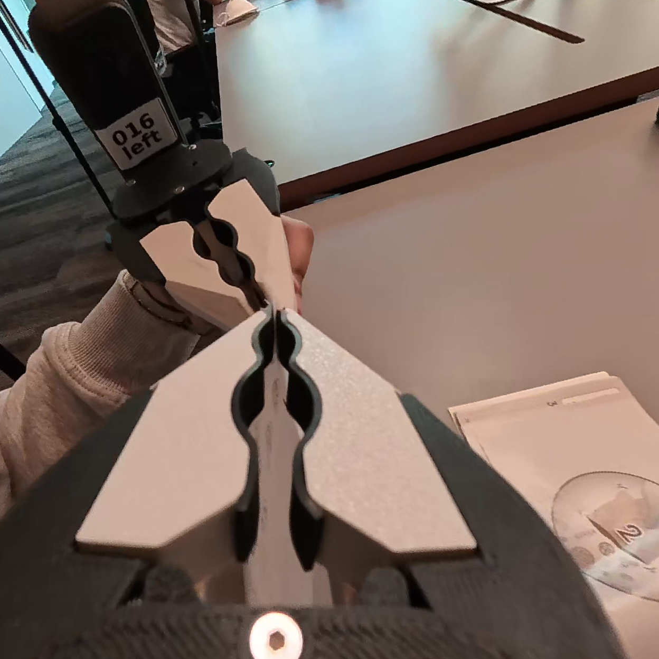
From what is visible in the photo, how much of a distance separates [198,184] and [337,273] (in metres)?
0.31

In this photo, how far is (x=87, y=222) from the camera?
2.33 m

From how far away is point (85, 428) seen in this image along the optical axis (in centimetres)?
30.8

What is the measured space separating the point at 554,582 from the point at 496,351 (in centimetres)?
35.9

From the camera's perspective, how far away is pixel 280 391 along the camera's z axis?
0.40 meters

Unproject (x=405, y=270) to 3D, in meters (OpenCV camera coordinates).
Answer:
(0.082, -0.066, 0.499)

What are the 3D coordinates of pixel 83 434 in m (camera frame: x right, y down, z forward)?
(-0.194, 0.082, 0.308)

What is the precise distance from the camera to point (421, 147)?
0.64 m

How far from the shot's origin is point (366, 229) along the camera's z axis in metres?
0.56

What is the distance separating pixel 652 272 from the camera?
43.4cm

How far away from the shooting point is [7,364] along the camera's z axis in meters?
0.53

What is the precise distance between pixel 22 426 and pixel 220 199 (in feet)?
0.80

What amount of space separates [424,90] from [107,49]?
0.67 metres

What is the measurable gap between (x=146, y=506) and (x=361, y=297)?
0.43 m

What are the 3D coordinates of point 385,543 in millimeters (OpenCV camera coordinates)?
(8, 33, 65)

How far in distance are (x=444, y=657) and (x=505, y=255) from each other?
1.585ft

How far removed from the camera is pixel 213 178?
220mm

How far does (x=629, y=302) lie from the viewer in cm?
41.6
